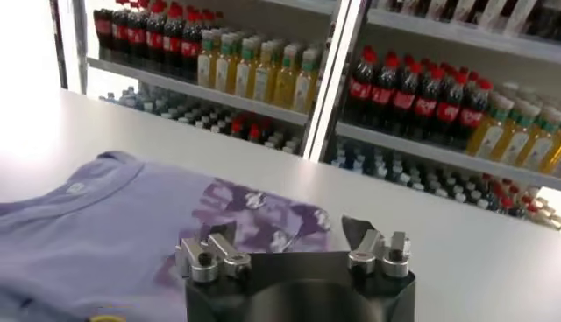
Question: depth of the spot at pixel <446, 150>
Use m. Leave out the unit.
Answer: 0.937

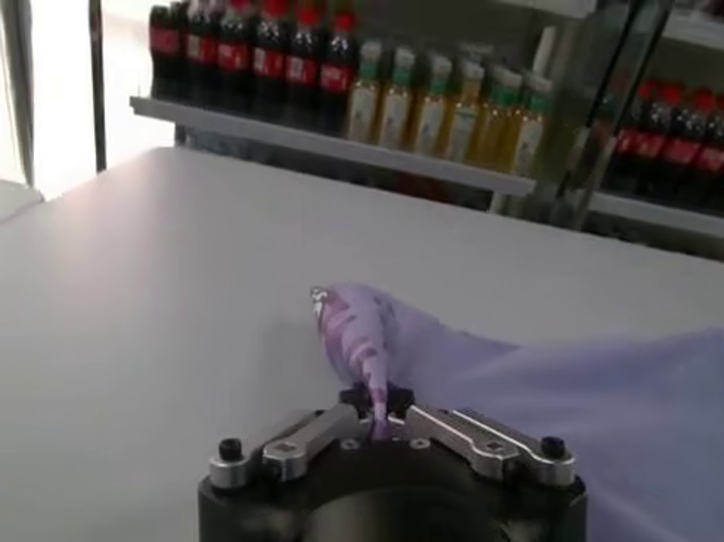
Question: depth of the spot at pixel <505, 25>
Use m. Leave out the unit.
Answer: 1.264

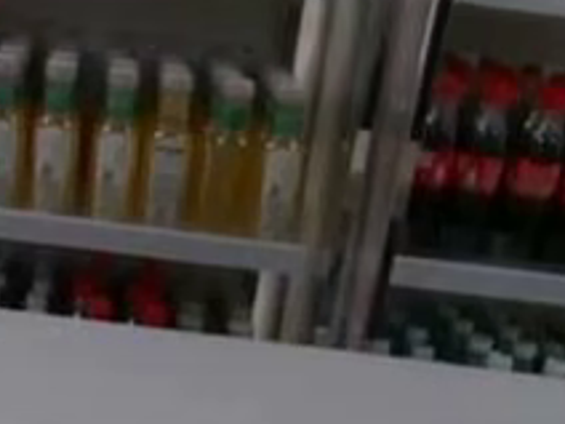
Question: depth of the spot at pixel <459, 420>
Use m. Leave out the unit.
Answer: 0.573

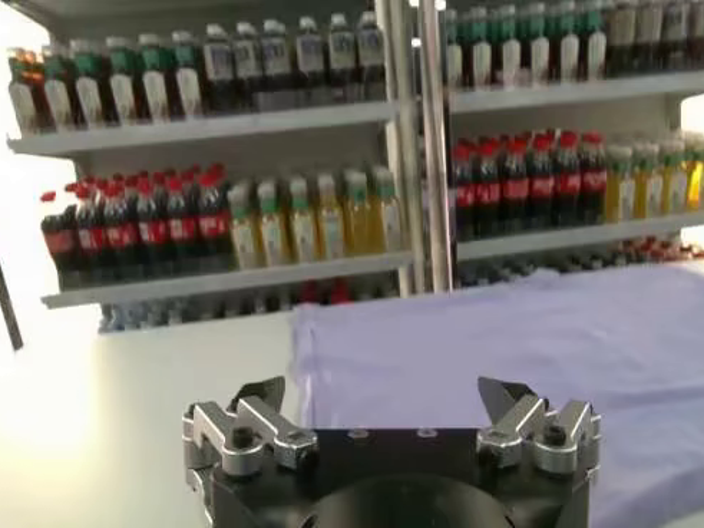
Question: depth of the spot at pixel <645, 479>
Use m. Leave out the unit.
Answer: 0.286

